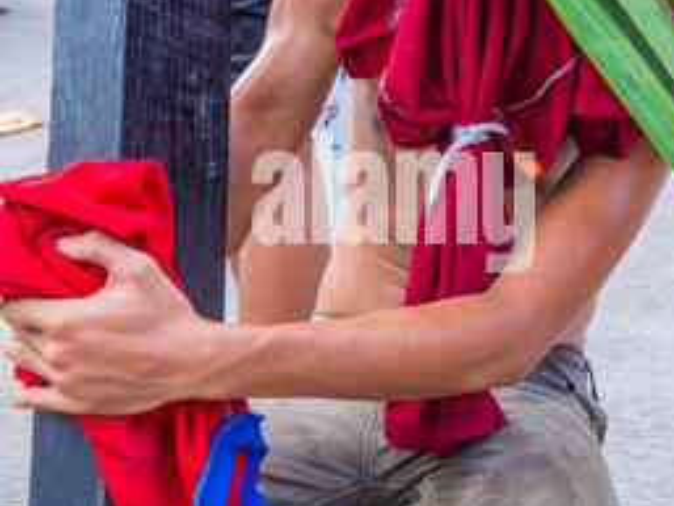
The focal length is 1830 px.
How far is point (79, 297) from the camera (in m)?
1.62
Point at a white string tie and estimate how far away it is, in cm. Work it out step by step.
Pixel: (457, 150)
Edges: (428, 213), (486, 124)
Span in the image = √((486 − 428)² + (213 − 124)²) = 106 px
True span ≈ 10.7 cm
Depth = focal length × true span ÷ span in the image = 1830 × 10.7 ÷ 106 = 184.7 cm
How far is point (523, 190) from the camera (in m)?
1.95
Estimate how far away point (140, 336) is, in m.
1.61
